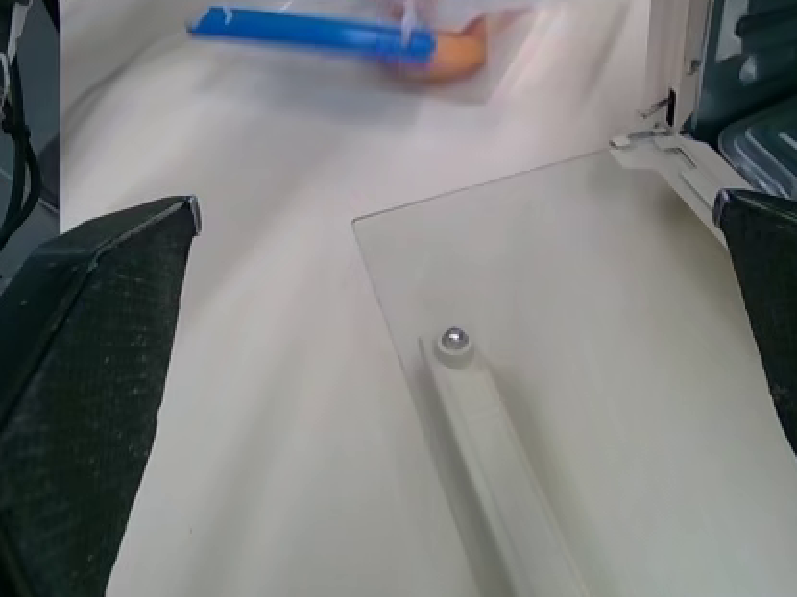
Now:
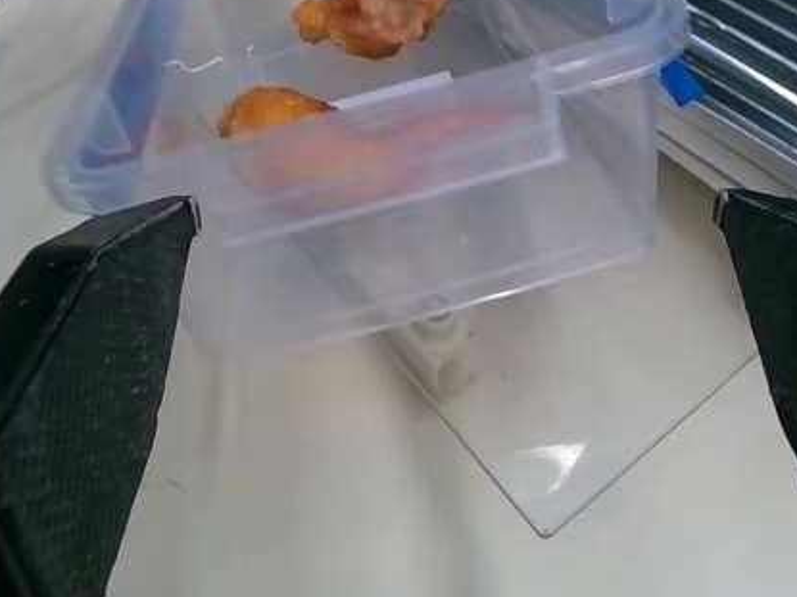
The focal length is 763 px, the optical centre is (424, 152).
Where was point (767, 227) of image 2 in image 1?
on the gripper
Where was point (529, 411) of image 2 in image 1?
out of view
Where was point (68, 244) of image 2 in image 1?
on the gripper
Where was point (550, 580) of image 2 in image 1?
out of view
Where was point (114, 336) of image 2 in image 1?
on the gripper
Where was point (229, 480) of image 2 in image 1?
out of view
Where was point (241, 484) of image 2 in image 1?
out of view
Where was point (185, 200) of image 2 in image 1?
on the gripper
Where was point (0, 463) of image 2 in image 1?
on the gripper
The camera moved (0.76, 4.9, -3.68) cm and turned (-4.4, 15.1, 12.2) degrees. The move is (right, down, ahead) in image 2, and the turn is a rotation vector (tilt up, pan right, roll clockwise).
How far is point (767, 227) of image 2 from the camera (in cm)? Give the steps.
Match in image 1: it moves with the camera, so can't triangulate
Depth ≈ 9.0 cm
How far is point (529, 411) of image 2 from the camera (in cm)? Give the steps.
Match in image 1: out of view, so can't triangulate
Depth ≈ 24.0 cm
